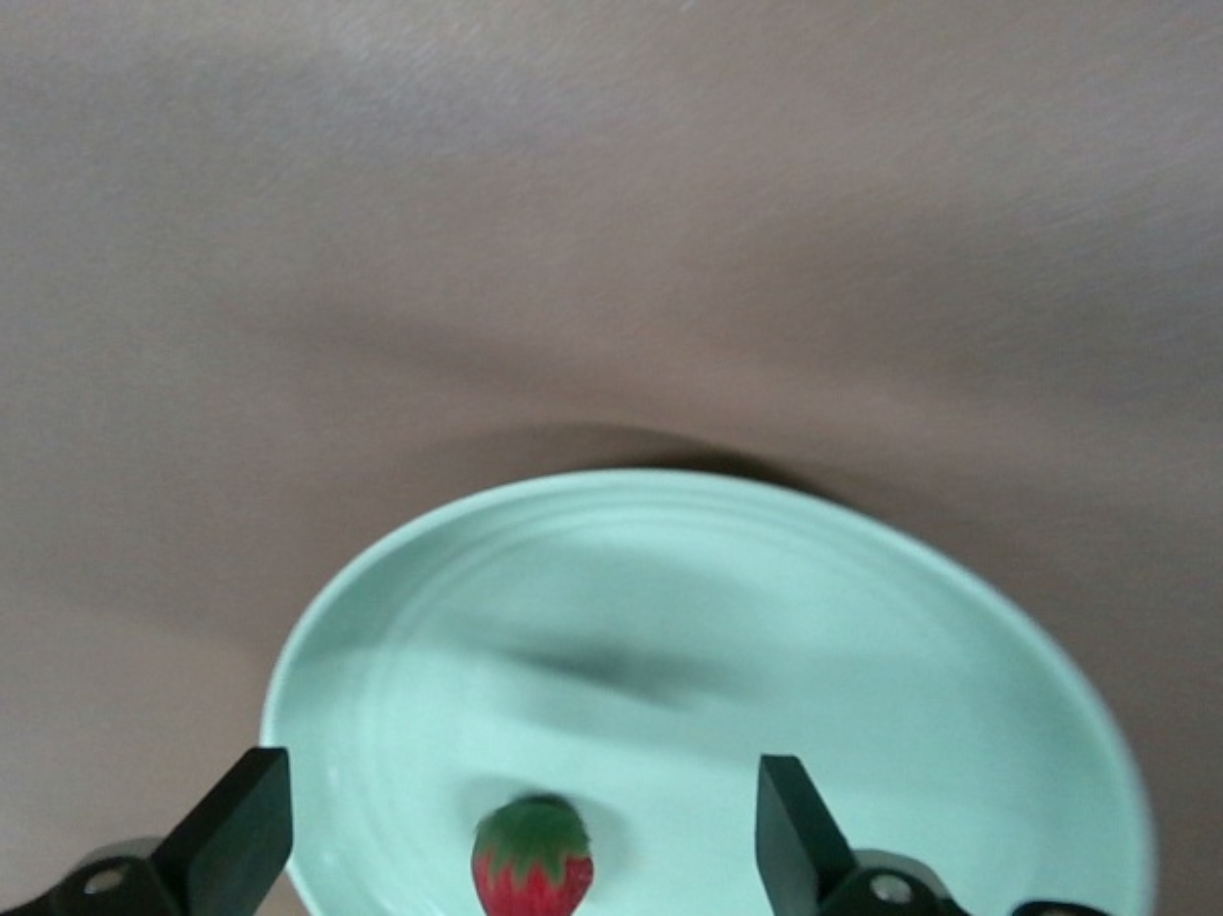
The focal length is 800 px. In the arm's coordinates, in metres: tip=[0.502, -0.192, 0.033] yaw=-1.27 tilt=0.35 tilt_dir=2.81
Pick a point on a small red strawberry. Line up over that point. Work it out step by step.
Small red strawberry: pixel (534, 867)
Going straight down, the gripper lands at: (563, 698)
Error right in the image ≈ -0.005 m
Error up in the image ≈ -0.042 m
Image right, in the arm's axes = (cos(yaw), sin(yaw)) = (cos(-1.27), sin(-1.27)) = (0.296, -0.955)
Image up, in the arm's axes = (-sin(yaw), cos(yaw)) = (0.955, 0.296)
Move = error right × image right + error up × image up = -0.005 × (0.296, -0.955) + (-0.042) × (0.955, 0.296) = (-0.042, -0.008) m
New position = tip + move = (0.502, -0.192) + (-0.042, -0.008) = (0.460, -0.200) m
Length of the move = √((-0.042)² + (-0.008)²) = 0.043 m
Lined up already (within 0.02 m)? 0.043 ≥ 0.02, so no
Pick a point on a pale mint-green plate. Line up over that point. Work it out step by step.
Pale mint-green plate: pixel (602, 638)
Going straight down, the gripper lands at: (563, 698)
Error right in the image ≈ 0.011 m
Error up in the image ≈ 0.019 m
Image right, in the arm's axes = (cos(yaw), sin(yaw)) = (cos(-1.27), sin(-1.27)) = (0.296, -0.955)
Image up, in the arm's axes = (-sin(yaw), cos(yaw)) = (0.955, 0.296)
Move = error right × image right + error up × image up = 0.011 × (0.296, -0.955) + 0.019 × (0.955, 0.296) = (0.021, -0.005) m
New position = tip + move = (0.502, -0.192) + (0.021, -0.005) = (0.523, -0.197) m
Length of the move = √(0.021² + (-0.005)²) = 0.022 m
Lined up already (within 0.02 m)? 0.022 ≥ 0.02, so no
